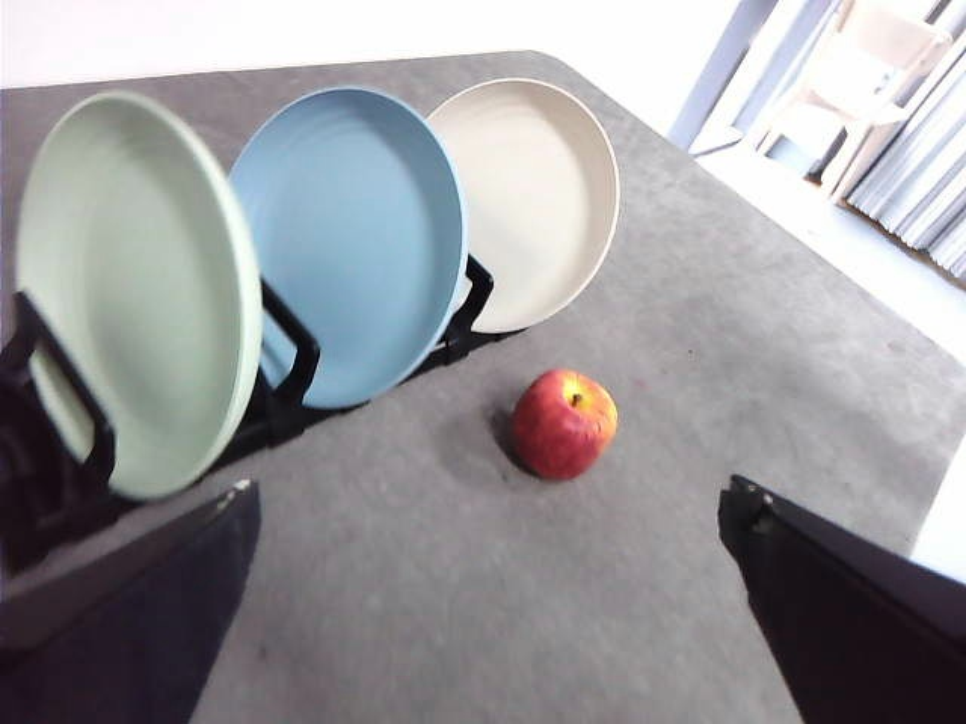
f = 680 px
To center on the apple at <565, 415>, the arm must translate right.
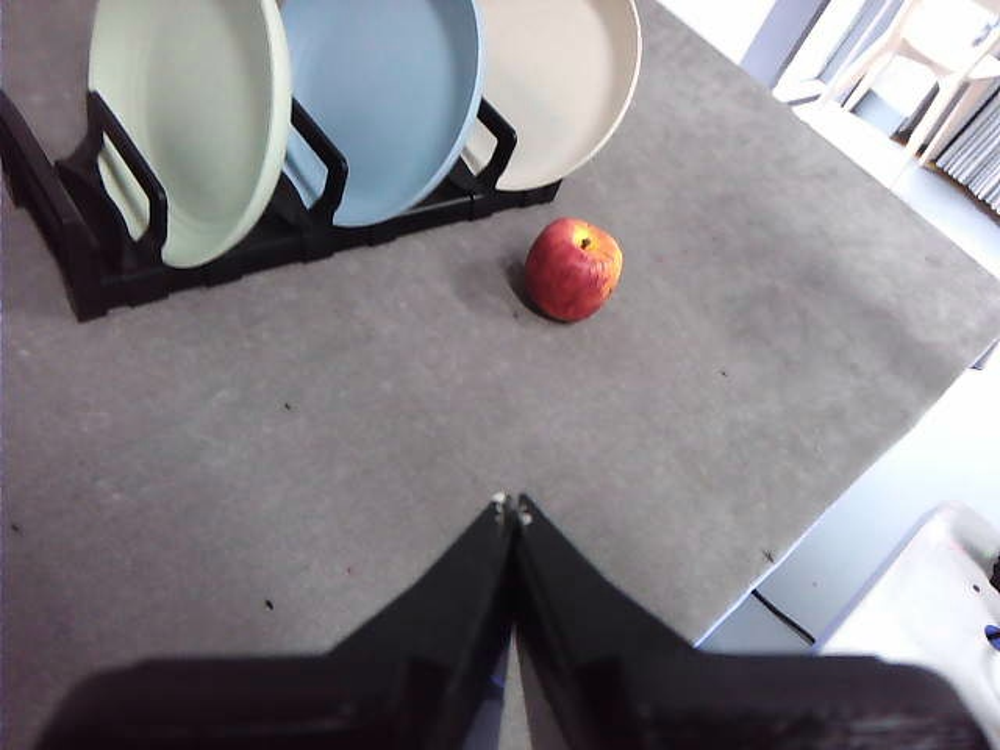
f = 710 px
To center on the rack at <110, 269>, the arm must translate left.
